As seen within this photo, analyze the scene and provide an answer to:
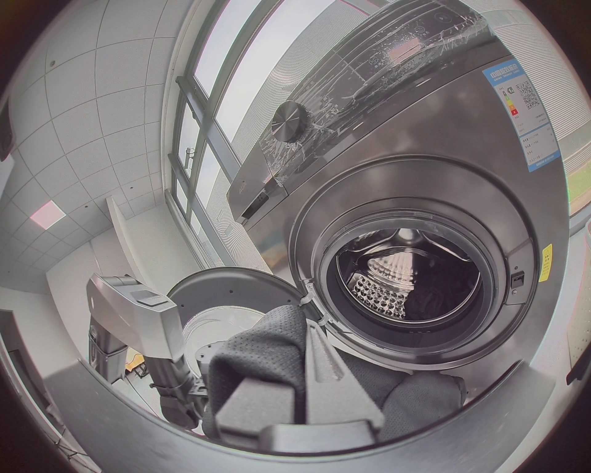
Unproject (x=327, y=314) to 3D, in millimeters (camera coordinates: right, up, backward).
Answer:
(79, -197, -373)

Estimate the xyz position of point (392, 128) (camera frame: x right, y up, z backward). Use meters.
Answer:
(0.102, 0.114, -0.133)

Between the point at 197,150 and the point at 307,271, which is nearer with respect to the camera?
the point at 307,271

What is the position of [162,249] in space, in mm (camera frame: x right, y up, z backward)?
(-2923, -294, -2890)

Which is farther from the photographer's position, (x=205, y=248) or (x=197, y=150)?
(x=205, y=248)

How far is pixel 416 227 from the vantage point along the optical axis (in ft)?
0.550

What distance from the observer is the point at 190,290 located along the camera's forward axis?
0.296 metres

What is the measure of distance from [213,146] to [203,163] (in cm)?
75.3

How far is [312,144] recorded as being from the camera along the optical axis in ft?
0.633

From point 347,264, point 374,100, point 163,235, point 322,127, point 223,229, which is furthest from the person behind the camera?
point 163,235

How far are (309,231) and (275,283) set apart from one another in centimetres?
14.2

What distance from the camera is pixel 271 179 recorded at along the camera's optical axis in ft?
0.862

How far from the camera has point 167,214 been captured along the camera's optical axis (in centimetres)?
316.9

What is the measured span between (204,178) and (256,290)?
2.208 m

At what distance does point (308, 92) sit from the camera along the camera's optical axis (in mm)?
166

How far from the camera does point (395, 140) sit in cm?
13.8

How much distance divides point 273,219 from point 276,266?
138 millimetres

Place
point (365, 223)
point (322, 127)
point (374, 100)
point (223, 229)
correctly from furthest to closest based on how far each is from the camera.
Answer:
point (223, 229), point (365, 223), point (322, 127), point (374, 100)

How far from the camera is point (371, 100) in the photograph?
0.416 feet

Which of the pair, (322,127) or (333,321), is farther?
(333,321)

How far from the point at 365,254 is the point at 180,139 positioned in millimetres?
2899

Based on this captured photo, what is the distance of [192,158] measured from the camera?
1839 millimetres

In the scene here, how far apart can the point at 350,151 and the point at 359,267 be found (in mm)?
529
